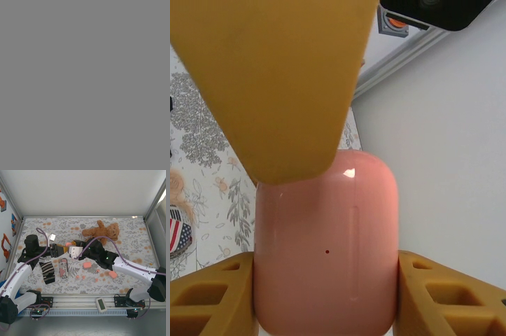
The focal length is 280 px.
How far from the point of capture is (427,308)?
0.201 feet

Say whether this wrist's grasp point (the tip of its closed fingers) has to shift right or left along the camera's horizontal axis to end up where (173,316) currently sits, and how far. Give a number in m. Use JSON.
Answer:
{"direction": "left", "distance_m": 0.031}

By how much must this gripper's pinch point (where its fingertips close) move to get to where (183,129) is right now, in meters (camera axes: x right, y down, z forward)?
(-0.209, -0.087, 0.274)

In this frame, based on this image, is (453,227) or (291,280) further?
(453,227)

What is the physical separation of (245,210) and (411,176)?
1.452 ft

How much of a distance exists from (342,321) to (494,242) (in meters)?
0.57

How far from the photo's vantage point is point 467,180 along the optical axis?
0.61 m

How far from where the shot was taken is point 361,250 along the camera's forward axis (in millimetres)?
77

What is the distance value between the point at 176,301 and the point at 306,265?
1.26 inches

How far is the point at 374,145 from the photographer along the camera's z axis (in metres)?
0.80

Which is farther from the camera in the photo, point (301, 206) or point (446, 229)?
point (446, 229)

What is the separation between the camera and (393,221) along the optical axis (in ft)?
0.27

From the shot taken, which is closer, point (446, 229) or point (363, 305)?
point (363, 305)

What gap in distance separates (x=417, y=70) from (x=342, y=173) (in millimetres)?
759

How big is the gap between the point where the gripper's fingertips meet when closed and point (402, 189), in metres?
0.63

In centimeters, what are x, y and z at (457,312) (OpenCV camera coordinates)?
(2.6, 3.1, 6.0)

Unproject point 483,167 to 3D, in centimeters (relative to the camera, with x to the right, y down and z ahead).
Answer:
(30.6, -0.1, 59.3)

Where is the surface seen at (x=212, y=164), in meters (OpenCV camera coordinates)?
(-0.178, -0.006, 0.382)

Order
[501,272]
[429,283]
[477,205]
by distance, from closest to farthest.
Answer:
[429,283]
[501,272]
[477,205]

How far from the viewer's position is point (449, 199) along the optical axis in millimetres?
625

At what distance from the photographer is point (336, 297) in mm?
75

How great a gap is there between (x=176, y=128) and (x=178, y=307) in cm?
36.3

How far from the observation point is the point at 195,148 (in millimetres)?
371

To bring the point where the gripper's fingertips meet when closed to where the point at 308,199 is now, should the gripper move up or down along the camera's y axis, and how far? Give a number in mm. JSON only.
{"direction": "up", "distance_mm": 25}

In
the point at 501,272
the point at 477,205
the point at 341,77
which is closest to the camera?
the point at 341,77

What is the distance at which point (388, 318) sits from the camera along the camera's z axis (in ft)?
0.25
